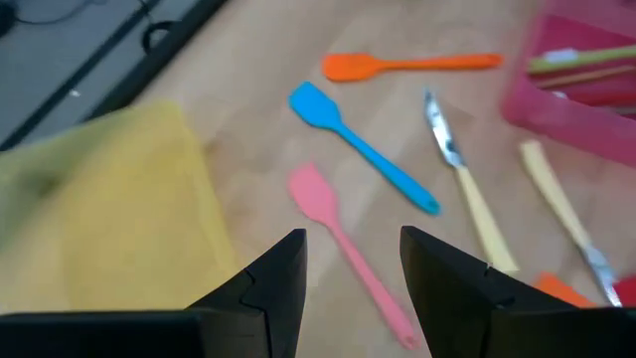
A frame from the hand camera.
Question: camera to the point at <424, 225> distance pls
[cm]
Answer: 32.2

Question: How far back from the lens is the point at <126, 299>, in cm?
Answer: 31.3

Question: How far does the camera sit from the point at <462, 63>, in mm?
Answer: 374

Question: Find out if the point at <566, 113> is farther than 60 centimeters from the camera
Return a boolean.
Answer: False

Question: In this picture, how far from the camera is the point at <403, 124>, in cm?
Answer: 35.9

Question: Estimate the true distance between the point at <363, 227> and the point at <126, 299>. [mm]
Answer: 244

